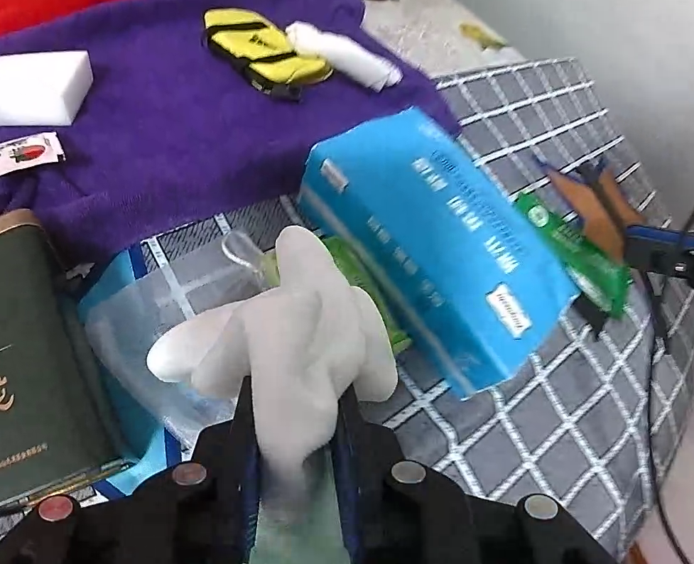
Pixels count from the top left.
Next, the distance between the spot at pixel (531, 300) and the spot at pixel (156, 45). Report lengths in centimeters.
32.8 cm.
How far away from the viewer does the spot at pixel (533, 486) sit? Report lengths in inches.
9.1 in.
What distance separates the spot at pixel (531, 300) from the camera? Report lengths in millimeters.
214 mm.
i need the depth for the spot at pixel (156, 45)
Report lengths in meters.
0.292 m.
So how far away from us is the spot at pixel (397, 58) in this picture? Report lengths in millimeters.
314 mm.
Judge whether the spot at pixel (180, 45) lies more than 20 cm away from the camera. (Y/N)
Y.
